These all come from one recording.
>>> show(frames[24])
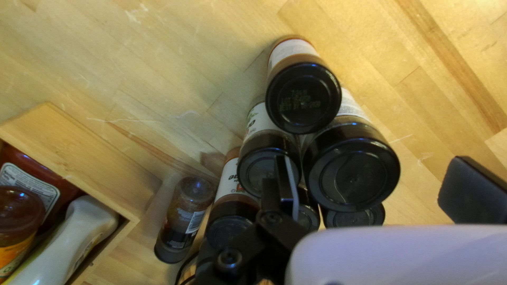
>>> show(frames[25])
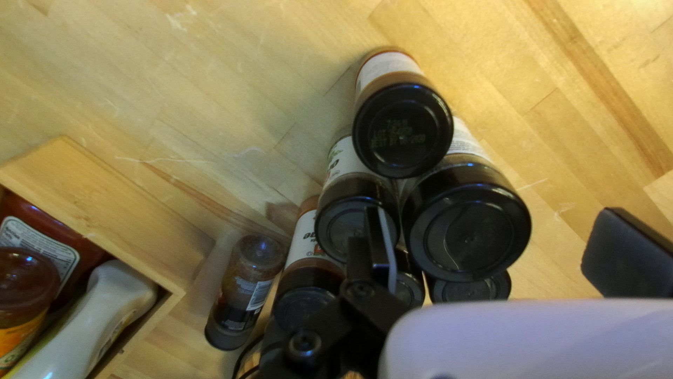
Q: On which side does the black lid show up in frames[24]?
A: Right.
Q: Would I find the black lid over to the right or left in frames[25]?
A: Right.
